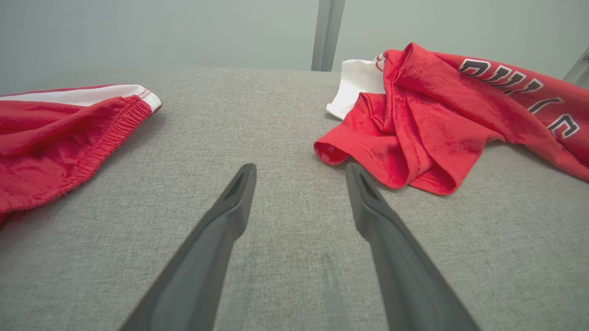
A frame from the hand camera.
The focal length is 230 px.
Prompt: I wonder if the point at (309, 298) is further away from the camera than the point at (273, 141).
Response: No.

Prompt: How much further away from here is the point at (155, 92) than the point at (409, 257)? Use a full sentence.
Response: Taking the point at (409, 257) as the reference, the point at (155, 92) is farther away by 0.215 meters.

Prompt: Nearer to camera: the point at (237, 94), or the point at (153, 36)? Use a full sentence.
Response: In the comparison between the point at (237, 94) and the point at (153, 36), the closer to the camera is the point at (237, 94).

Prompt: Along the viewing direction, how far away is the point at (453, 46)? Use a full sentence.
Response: From the viewpoint of this photo, the point at (453, 46) is 0.699 meters away.

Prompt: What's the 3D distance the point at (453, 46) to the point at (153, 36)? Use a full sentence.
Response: The real-world distance between the point at (453, 46) and the point at (153, 36) is approximately 0.891 meters.

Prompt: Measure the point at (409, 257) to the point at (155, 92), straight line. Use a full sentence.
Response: From the point at (409, 257) to the point at (155, 92) it is 0.317 meters.

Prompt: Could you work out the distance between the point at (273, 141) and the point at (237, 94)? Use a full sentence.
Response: The point at (273, 141) and the point at (237, 94) are 0.103 meters apart.

